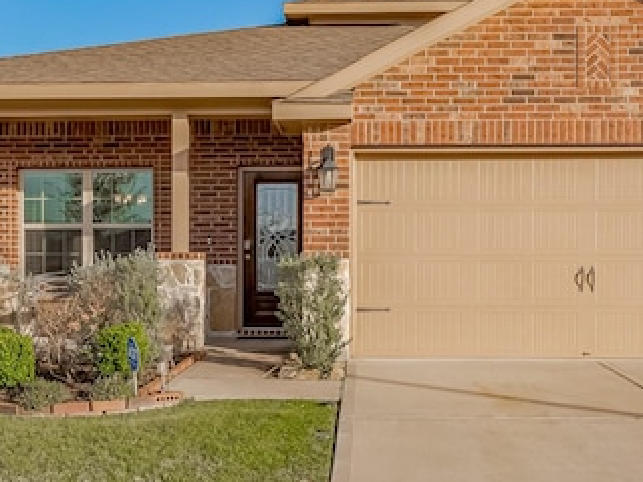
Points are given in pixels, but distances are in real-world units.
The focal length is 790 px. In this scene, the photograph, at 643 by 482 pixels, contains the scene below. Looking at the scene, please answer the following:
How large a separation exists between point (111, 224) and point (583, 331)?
6583 mm

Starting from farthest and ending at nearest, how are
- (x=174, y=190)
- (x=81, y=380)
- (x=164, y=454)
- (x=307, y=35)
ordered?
(x=307, y=35)
(x=174, y=190)
(x=81, y=380)
(x=164, y=454)

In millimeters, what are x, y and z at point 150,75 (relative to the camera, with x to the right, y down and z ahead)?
(-2140, -2092, 10150)

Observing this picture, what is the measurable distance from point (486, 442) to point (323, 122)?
4.48m

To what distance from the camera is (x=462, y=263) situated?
9.08 metres

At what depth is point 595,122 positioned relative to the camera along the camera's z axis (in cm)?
861

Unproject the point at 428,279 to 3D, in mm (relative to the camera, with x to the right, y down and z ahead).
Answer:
(1252, 444, 9147)

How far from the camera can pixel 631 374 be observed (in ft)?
26.4

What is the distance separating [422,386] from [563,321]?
2.35m

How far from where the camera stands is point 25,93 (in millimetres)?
10044

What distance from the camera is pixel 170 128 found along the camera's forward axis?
1103cm

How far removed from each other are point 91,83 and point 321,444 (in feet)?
20.2

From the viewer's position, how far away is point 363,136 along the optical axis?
352 inches

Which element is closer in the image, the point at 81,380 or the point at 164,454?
the point at 164,454

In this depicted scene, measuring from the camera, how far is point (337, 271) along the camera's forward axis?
28.4 feet

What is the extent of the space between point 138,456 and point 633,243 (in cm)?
614

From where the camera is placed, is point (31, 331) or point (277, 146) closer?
point (31, 331)

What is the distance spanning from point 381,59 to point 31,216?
5.75 m

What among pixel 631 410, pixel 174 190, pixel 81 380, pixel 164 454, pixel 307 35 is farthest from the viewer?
pixel 307 35

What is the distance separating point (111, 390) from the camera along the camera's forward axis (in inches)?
274

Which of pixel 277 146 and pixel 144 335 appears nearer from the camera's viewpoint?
pixel 144 335

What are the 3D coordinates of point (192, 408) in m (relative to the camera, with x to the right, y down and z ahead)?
(-1.05, 1.37, 6.71)

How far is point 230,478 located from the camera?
4.74 meters
